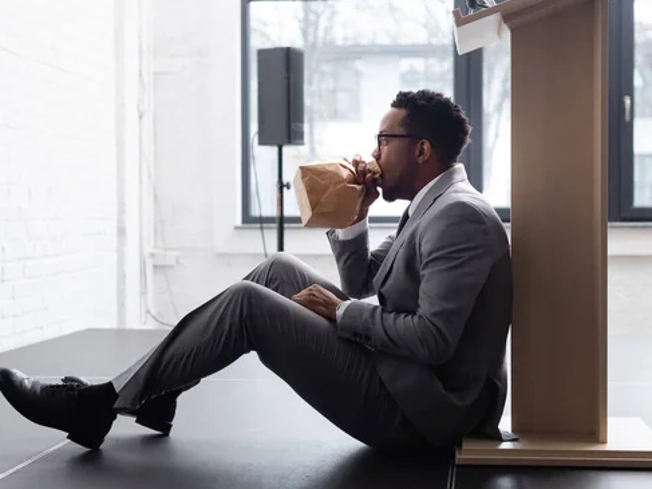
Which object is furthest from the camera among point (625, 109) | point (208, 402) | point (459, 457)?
point (625, 109)

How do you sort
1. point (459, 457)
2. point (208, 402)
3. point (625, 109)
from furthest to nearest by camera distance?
point (625, 109)
point (208, 402)
point (459, 457)

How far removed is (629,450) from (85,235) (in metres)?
3.88

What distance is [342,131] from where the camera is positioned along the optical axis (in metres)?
6.98

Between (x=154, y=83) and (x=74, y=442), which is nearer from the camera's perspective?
(x=74, y=442)

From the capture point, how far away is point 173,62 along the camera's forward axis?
6.89 m

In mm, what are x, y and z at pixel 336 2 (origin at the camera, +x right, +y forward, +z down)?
(66, 6966, -1501)

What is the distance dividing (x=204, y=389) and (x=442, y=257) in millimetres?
1602

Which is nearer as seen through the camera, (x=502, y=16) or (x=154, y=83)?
(x=502, y=16)

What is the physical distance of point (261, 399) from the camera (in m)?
3.73

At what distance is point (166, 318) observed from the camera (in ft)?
22.9

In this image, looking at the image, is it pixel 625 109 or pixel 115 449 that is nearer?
pixel 115 449

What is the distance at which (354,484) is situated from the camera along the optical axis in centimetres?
255

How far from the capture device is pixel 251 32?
7.03 meters

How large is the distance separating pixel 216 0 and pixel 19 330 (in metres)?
2.65

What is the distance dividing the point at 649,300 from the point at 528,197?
4034 mm

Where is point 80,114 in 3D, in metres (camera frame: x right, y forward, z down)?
(-1.30, 5.96, -0.69)

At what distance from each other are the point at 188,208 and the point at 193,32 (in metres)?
1.08

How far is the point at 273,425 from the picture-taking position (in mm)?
3293

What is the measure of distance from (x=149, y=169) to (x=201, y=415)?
368cm

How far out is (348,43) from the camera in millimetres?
6981

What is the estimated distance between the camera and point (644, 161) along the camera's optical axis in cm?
672

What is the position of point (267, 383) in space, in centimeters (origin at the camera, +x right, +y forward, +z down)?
(-21, 409, 51)
